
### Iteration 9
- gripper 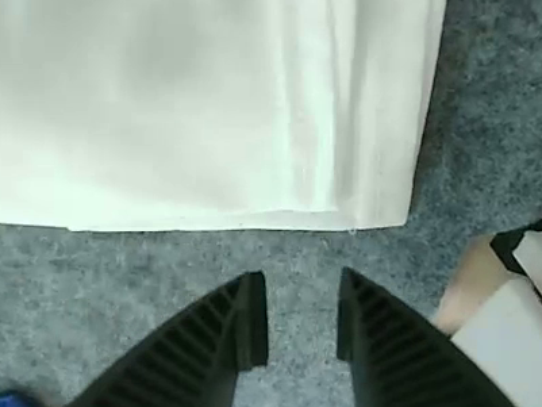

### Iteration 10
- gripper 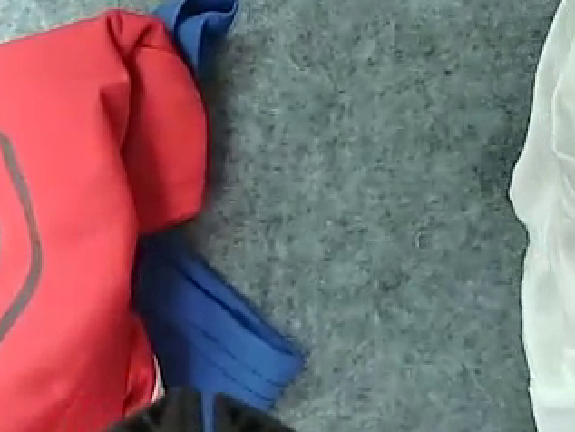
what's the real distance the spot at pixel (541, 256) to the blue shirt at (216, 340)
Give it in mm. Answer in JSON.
{"value_mm": 108}
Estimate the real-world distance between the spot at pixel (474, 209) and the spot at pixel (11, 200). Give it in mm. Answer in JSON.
{"value_mm": 151}
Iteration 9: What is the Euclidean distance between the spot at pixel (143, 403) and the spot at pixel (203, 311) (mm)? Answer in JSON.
{"value_mm": 28}
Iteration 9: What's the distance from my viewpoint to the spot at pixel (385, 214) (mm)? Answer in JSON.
{"value_mm": 188}
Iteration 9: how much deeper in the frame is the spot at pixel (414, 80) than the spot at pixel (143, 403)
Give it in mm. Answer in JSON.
{"value_mm": 77}
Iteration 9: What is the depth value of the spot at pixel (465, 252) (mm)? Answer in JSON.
{"value_mm": 196}
